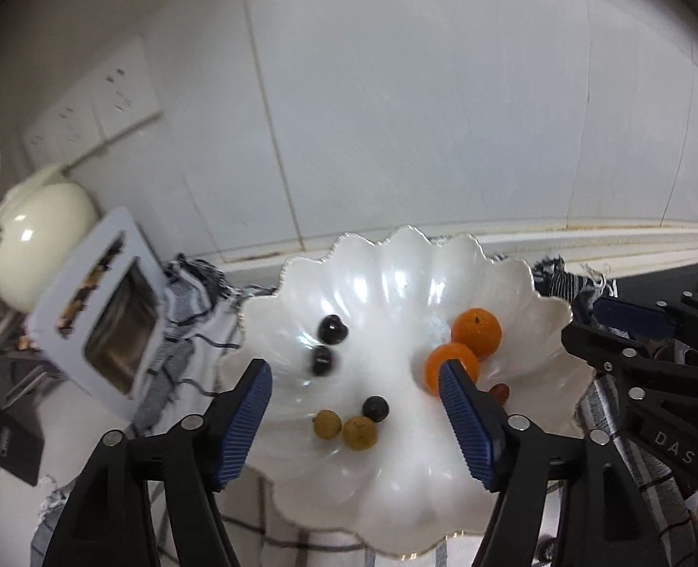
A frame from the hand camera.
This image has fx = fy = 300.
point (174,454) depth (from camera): 6.0cm
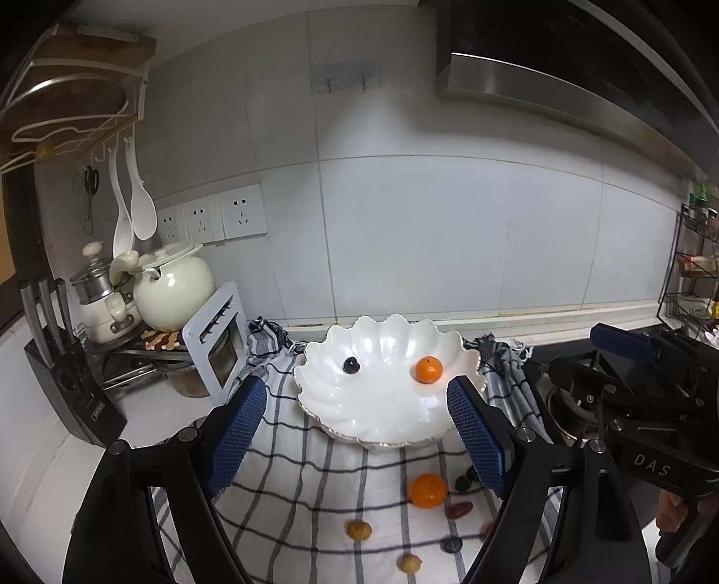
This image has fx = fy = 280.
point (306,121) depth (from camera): 37.5cm
